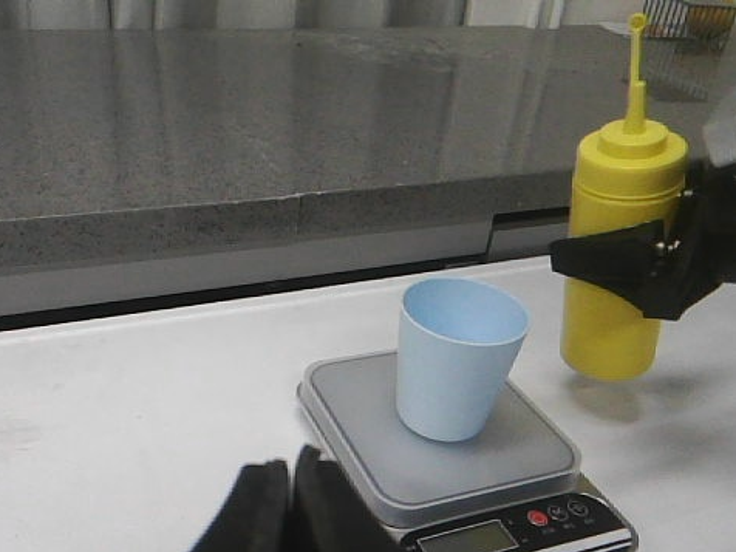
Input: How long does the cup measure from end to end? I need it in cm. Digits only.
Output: 10.1
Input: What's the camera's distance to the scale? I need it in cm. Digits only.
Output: 45.0
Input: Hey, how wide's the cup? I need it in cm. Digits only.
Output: 6.5
